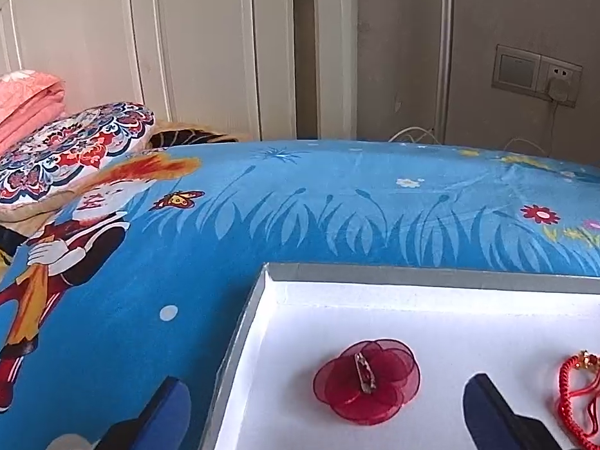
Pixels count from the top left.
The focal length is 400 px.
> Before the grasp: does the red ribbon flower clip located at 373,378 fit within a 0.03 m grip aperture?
no
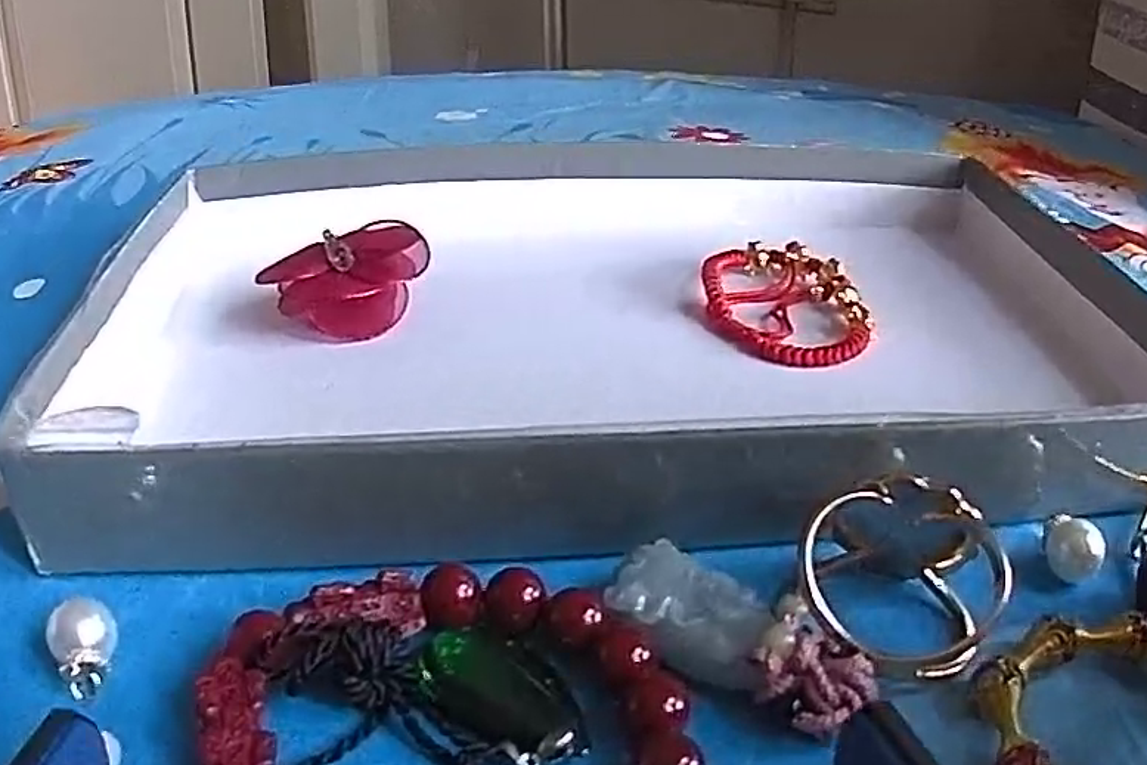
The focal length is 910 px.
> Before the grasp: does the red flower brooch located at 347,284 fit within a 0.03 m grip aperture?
no
